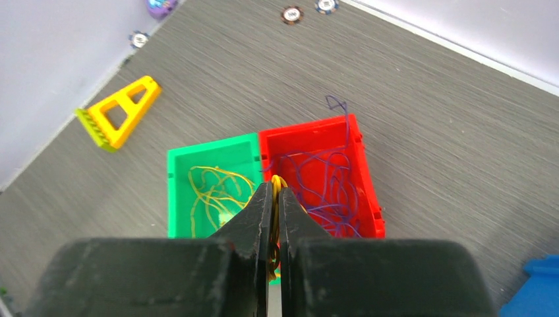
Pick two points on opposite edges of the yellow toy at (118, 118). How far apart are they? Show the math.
Real size ≈ 11.1 cm
Endpoints: (89, 133), (153, 102)
Size in the image = √((153 − 89)² + (133 − 102)²) = 71 px
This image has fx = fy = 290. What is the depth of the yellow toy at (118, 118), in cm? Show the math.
Depth = focal length × real size ÷ size in the image = 290 × 11.1 ÷ 71 = 45.3 cm
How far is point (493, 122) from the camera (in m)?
0.388
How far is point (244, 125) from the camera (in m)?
0.450
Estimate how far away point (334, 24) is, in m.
0.483
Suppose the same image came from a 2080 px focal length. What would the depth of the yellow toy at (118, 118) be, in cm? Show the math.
Depth = focal length × real size ÷ size in the image = 2080 × 11.1 ÷ 71 = 325.2 cm
